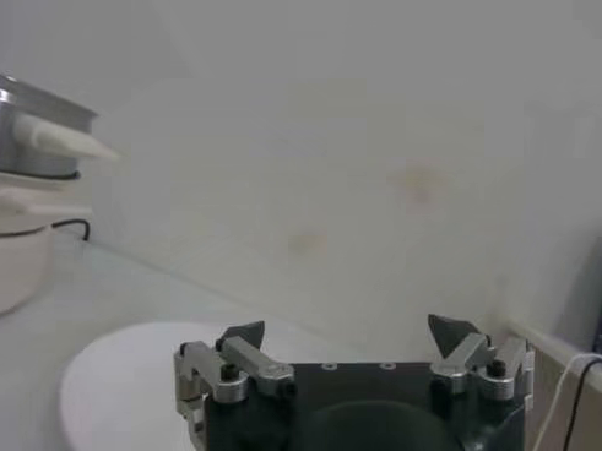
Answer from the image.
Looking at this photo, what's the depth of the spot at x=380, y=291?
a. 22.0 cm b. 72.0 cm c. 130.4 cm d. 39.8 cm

b. 72.0 cm

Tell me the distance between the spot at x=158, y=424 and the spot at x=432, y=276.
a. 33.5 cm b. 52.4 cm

b. 52.4 cm

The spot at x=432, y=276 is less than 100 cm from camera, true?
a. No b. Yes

b. Yes

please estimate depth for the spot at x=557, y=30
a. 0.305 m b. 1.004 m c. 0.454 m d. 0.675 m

d. 0.675 m

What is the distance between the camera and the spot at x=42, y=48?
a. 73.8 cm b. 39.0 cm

a. 73.8 cm

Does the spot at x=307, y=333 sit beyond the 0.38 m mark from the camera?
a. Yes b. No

a. Yes

